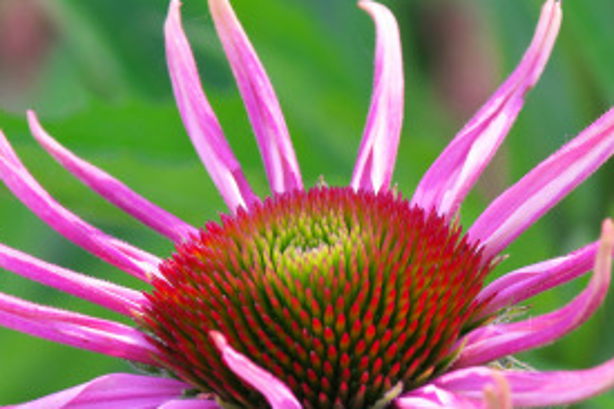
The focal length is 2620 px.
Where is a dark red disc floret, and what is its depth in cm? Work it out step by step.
Position in the image: (320, 300)
Edges: (141, 322), (481, 282)
Apparent size = sqrt((481 - 141)^2 + (322 - 282)^2) = 342 px
Physical size: about 3.2 cm
Depth = focal length * physical size / apparent size = 2620 * 3.2 / 342 = 24.5 cm
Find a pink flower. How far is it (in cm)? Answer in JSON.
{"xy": [298, 311], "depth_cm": 24.3}
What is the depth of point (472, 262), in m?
0.247
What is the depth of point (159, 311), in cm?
24.6
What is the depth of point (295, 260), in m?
0.250
